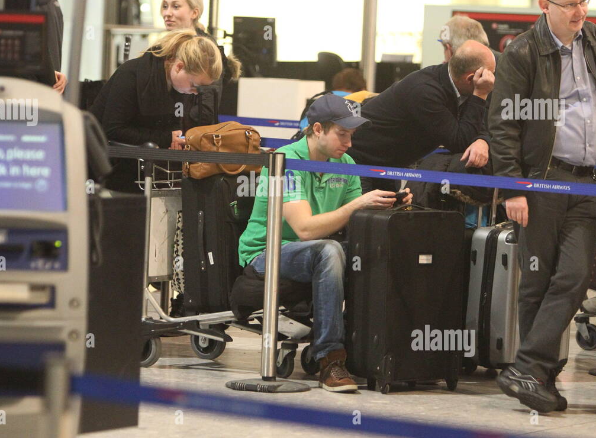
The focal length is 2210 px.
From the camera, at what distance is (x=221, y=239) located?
10149 mm

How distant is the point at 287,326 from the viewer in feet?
32.1

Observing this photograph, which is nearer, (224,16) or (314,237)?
(314,237)

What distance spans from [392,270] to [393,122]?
5.60ft

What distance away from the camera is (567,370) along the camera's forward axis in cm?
1101

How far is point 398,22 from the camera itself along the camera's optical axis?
22213 mm

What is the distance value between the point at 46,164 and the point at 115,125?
5637mm

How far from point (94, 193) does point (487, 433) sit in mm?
2166

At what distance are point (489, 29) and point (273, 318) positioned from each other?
35.4 ft

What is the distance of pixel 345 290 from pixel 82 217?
15.3ft

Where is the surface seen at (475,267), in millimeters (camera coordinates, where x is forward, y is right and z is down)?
(10150, 814, 224)

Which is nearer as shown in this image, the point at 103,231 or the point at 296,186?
the point at 103,231

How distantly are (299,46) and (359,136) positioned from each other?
11.9m

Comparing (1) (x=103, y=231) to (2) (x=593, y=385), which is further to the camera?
(2) (x=593, y=385)

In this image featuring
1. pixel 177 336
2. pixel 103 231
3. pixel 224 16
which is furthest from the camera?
pixel 224 16

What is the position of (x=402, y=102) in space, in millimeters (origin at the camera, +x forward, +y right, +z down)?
(10748, 506, -568)

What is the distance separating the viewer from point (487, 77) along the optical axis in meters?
11.0

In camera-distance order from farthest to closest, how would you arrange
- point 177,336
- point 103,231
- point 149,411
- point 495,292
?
point 177,336 → point 495,292 → point 149,411 → point 103,231

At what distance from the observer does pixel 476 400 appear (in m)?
9.37

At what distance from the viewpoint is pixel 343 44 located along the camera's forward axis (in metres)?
22.6

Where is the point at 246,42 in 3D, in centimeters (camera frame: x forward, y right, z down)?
(1846, -43, -147)

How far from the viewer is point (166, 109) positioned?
35.3 feet

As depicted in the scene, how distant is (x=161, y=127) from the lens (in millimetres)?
10924
